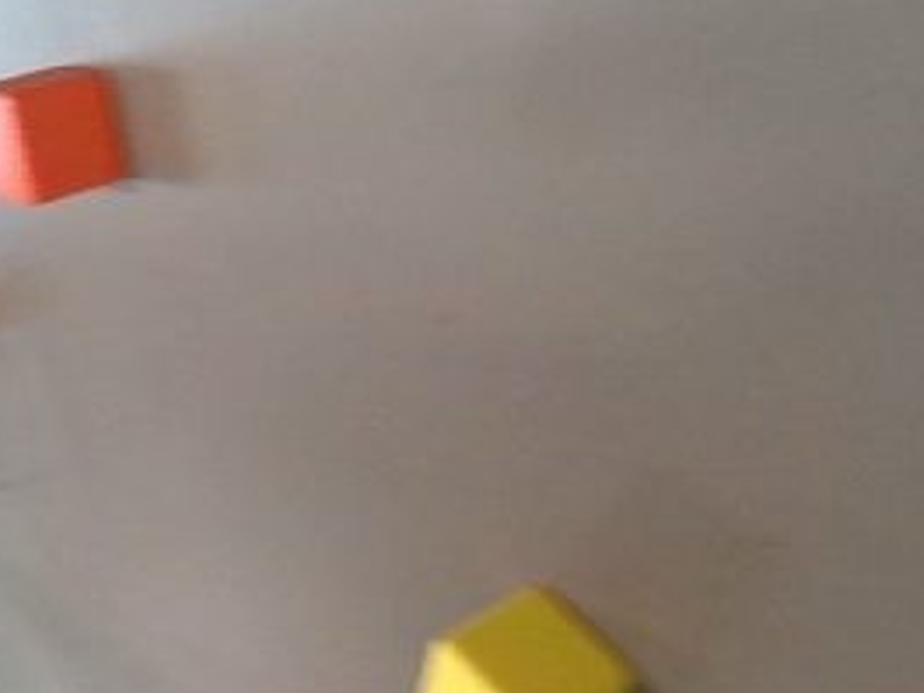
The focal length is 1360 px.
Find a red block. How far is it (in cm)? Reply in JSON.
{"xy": [47, 127], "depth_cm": 59.0}
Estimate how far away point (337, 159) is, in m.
0.487
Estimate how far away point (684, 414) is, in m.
0.399
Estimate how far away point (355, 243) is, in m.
0.499
